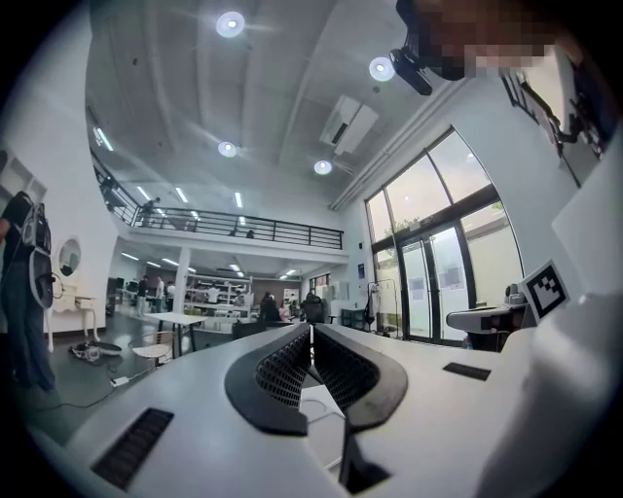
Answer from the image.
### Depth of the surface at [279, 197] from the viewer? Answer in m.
5.12 meters from the camera.

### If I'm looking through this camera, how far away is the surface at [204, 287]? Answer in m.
The surface at [204, 287] sits about 4.17 meters away.

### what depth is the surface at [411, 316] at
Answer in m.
It's about 2.79 meters away.

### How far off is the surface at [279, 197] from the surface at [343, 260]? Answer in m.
Close to 3.18 meters.

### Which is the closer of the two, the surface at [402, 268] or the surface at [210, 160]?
I'd say the surface at [402, 268].

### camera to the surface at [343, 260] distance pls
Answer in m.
Maybe 4.96 meters.

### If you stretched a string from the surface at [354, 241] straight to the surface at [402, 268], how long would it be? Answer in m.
The distance is about 1.82 meters.

